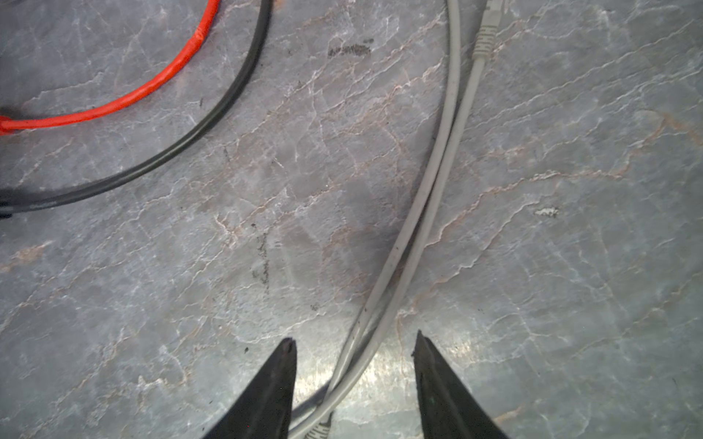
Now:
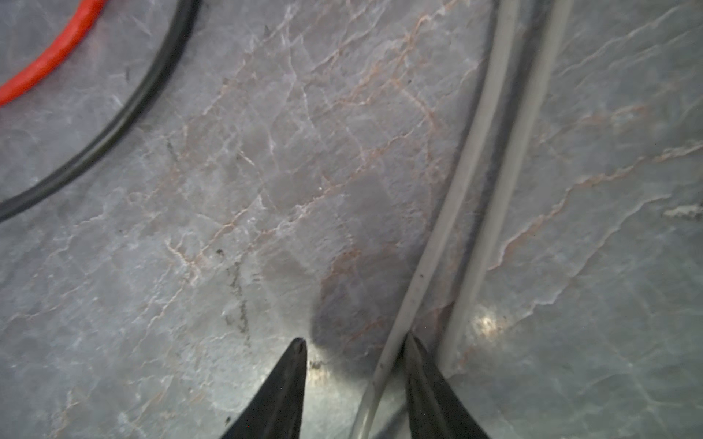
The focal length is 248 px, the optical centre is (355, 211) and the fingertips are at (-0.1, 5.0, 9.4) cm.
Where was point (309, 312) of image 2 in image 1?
[313, 270]
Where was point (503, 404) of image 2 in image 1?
[440, 336]
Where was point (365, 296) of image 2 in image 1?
[351, 259]
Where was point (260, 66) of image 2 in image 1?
[293, 105]
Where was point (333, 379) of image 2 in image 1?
[326, 318]
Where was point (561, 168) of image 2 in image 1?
[477, 182]
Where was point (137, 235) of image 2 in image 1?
[193, 211]
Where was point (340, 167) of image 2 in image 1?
[340, 172]
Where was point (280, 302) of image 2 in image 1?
[293, 262]
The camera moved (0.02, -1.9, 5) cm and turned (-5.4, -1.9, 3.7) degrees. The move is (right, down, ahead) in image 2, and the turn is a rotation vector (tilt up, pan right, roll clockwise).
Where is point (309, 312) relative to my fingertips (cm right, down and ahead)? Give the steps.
Match in image 1: (313, 270)
Lens distortion: small
Corrected for the turn = (313, 270) rotated by (5.4, 1.9, -3.7) degrees = (325, 248)
Disparity in y = 248 - 312 = -64 px
Pixels from centre = 248 - 211 = 37 px
Depth = (focal length * move down - pixels from centre * move ahead) / disparity = (248 * (-1.9) - 37 * 5) / (-64) = (-471.2 - 185) / (-64) = -656.2 / (-64) = 10.3 cm
Right of the camera: about -1.9 cm
Down from the camera: about 3.9 cm
From the fingertips = (right, down, depth) - fingertips = (-1.9, 3.9, 10.3) - (-0.1, 5.0, 9.4) = (-1.8, -1.1, 0.9) cm
If I closed now, would that point be between the fingertips? maybe
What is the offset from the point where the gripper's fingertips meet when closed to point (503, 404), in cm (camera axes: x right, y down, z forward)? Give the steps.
Match in image 1: (440, 336)
Lens distortion: small
Corrected for the turn = (440, 336) rotated by (5.4, 1.9, -3.7) degrees = (453, 304)
Disparity in y = 304 - 404 = -100 px
Pixels from centre = 304 - 211 = 93 px
Depth = (focal length * move down - pixels from centre * move ahead) / disparity = (248 * (-1.9) - 93 * 5) / (-100) = (-471.2 - 465) / (-100) = -936.2 / (-100) = 9.4 cm
Right of the camera: about 5.6 cm
Down from the camera: about 6.9 cm
From the fingertips = (right, down, depth) - fingertips = (5.6, 6.9, 9.4) - (-0.1, 5.0, 9.4) = (5.7, 1.9, 0.0) cm
If I closed now, would that point be between the fingertips? no
